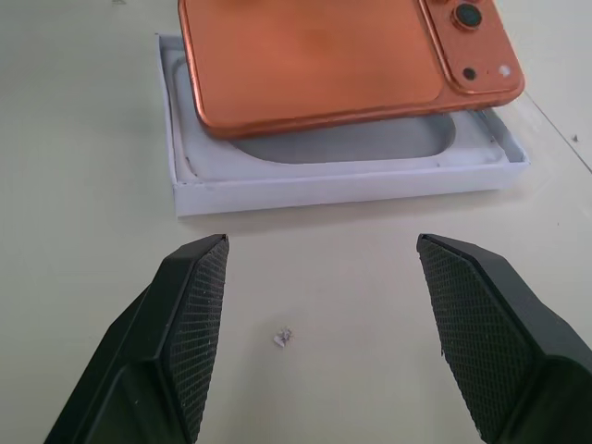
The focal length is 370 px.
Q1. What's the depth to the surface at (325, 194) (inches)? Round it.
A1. 7 in

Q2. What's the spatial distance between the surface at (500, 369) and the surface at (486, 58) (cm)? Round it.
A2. 19 cm

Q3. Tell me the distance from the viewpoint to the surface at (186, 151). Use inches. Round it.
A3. 6 in

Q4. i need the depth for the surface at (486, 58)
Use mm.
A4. 197 mm

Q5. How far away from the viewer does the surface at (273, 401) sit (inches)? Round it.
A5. 4 in

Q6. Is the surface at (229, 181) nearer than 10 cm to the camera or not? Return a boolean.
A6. false

